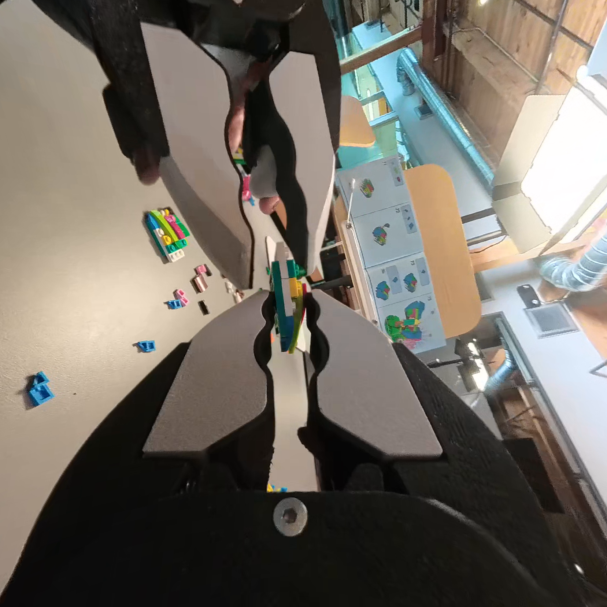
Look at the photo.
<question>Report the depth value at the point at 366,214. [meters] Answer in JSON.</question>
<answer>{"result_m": 0.578}</answer>
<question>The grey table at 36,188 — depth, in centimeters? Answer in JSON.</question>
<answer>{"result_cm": 17.3}</answer>
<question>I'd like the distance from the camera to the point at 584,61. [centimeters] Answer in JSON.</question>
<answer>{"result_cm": 306.9}</answer>
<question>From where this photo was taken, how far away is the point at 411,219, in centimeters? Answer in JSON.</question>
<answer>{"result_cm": 58.6}</answer>
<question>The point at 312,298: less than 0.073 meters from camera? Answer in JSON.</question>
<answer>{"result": false}</answer>
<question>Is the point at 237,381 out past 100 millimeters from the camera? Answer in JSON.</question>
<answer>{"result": false}</answer>
